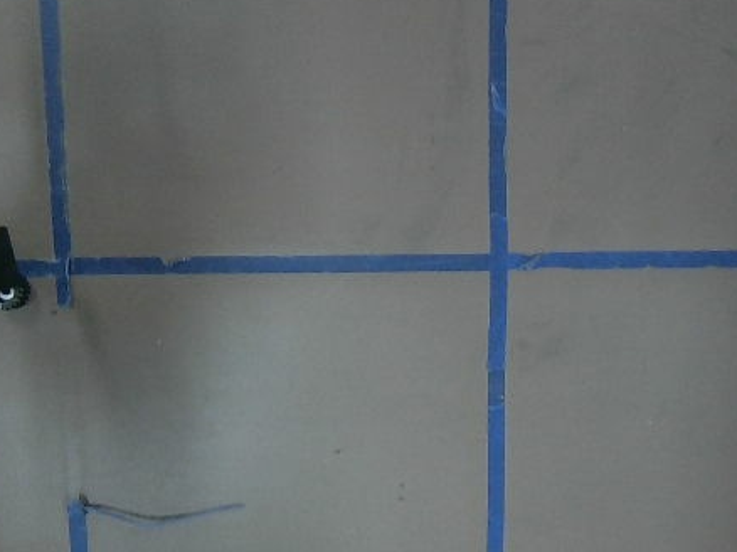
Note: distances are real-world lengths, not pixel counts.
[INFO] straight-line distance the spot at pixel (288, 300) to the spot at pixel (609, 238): 7.4 in
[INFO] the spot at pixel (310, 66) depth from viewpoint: 17.4 in
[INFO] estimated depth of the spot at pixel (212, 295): 17.8 in
